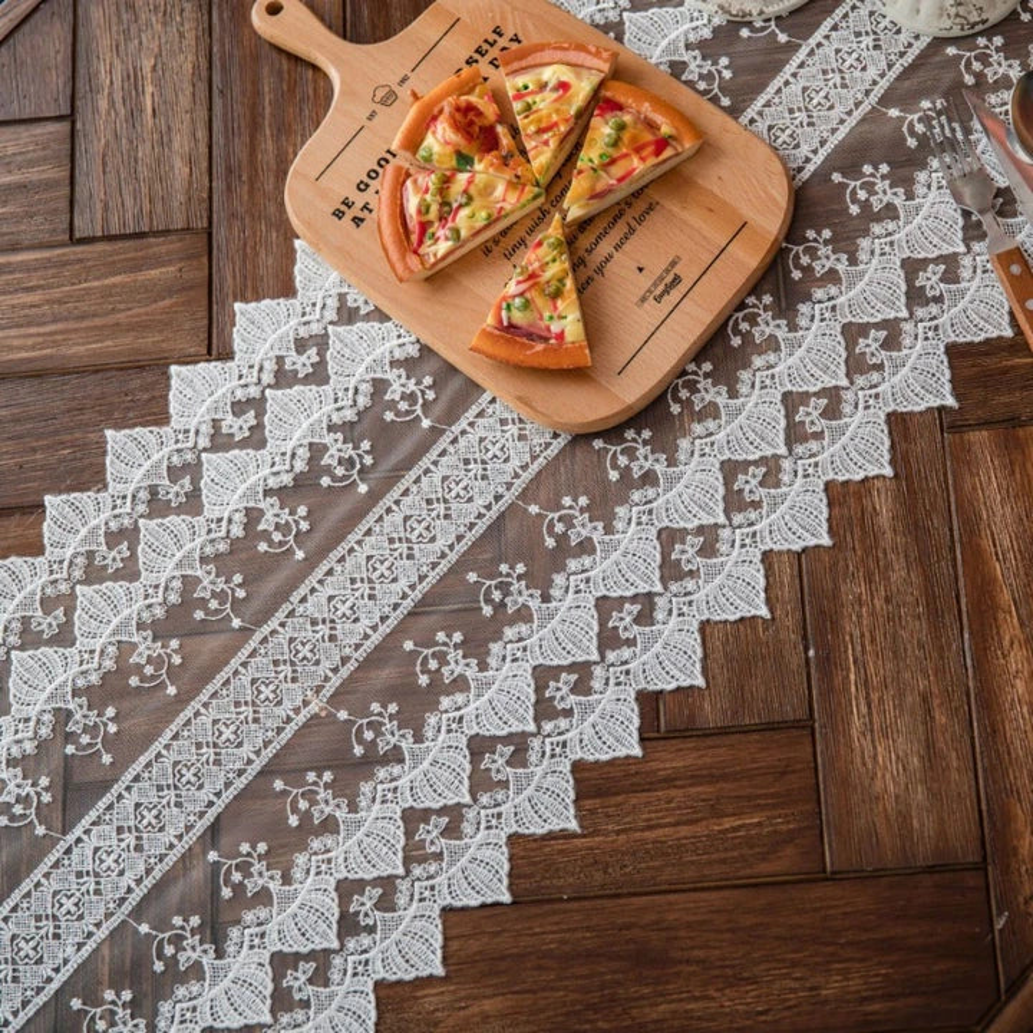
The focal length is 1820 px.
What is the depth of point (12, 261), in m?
1.109
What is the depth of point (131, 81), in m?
1.133
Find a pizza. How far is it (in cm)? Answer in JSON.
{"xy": [504, 184], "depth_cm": 105.0}
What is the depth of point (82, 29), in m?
1.144
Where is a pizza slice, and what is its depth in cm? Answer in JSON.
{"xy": [444, 215], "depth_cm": 104.6}
